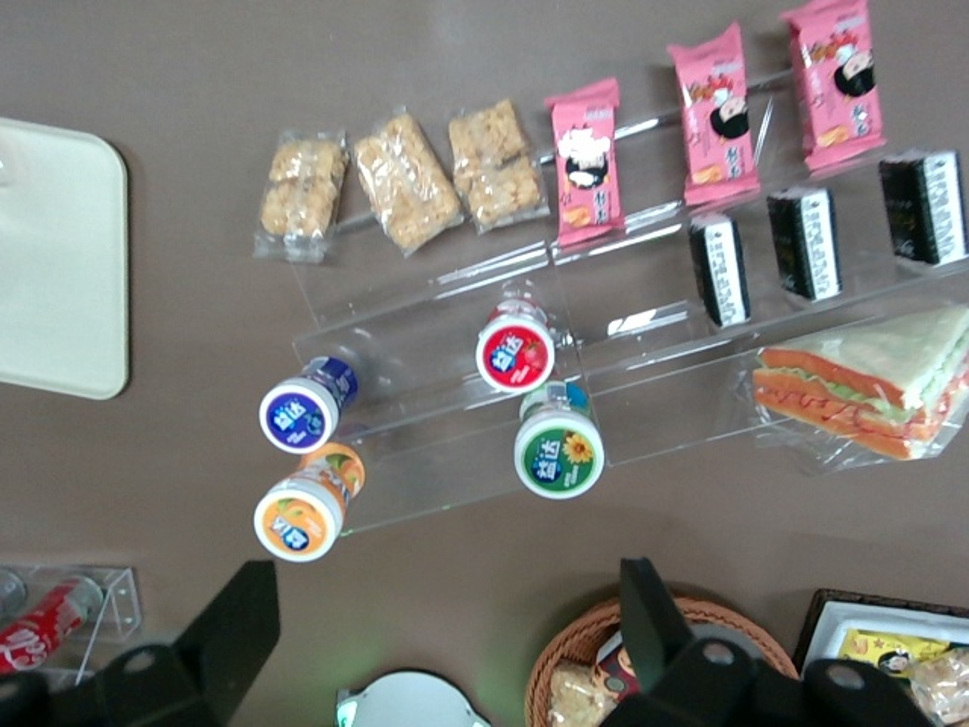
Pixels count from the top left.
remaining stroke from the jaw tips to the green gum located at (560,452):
20.1 centimetres
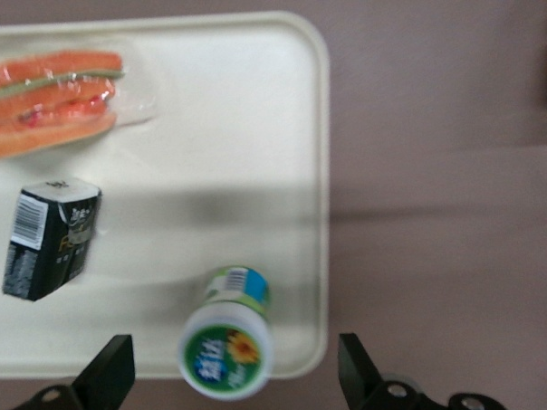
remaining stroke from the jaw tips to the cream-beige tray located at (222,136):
10.8 centimetres
